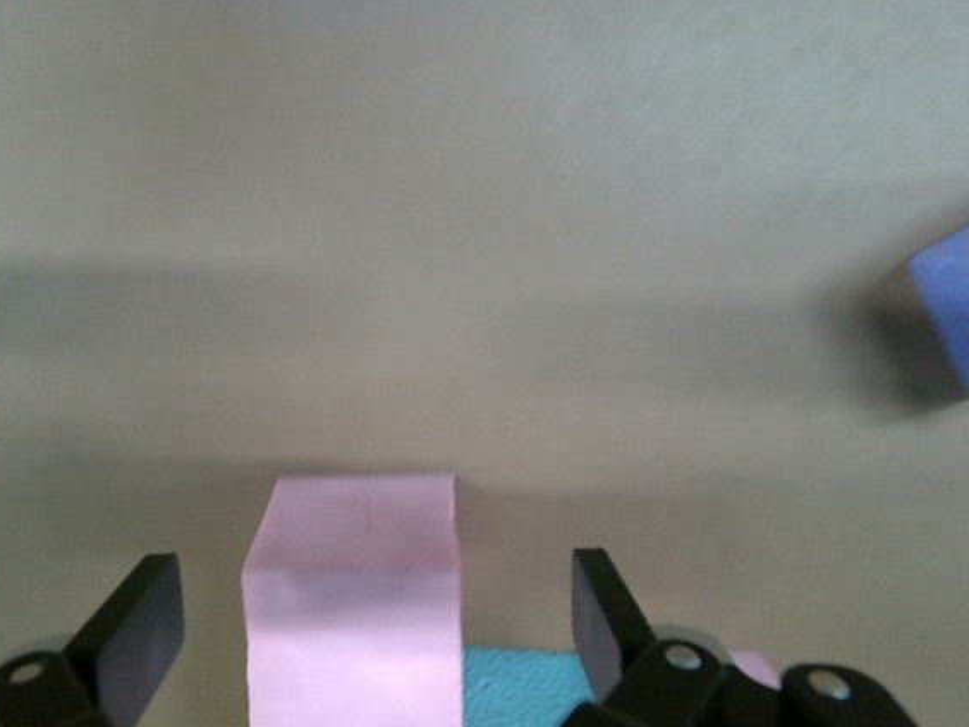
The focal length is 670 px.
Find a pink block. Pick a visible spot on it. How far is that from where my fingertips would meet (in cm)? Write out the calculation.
Where the fingertips would meet: pixel (379, 559), depth ≈ 16.4 cm
Pink block: pixel (353, 568), depth ≈ 18.6 cm
Forward = object depth - fingertip depth = 18.6 - 16.4 = 2.2 cm
Right of the fingertips ≈ -0.9 cm
Down from the fingertips ≈ 1.0 cm
Total distance = √(forward² + right² + down²) = √(2.2² + (-0.9)² + 1.0²) = 2.6 cm
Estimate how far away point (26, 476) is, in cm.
24.4
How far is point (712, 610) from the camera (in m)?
0.251
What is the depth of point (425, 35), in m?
0.212
